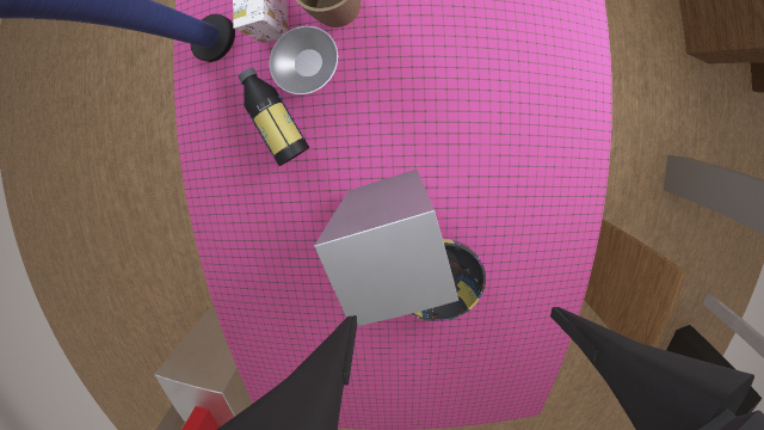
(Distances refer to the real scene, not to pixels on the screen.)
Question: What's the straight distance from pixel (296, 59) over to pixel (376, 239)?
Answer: about 13.8 inches

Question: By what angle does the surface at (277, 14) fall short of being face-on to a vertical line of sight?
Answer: about 90°

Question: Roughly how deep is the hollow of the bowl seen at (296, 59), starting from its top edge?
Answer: about 1.3 inches

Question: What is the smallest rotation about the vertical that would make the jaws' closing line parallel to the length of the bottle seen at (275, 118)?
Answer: about 60°

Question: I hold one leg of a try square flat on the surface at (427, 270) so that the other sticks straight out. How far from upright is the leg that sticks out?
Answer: about 0°

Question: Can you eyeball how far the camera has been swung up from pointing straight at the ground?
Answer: about 18°

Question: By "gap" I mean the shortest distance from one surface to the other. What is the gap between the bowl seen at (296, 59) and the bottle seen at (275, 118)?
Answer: about 0.4 inches

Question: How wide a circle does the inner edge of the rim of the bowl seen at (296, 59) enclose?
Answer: about 4.3 inches

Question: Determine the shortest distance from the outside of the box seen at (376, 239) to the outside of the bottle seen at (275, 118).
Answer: about 3.8 inches

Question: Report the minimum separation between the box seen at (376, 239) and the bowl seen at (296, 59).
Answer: about 6.7 inches

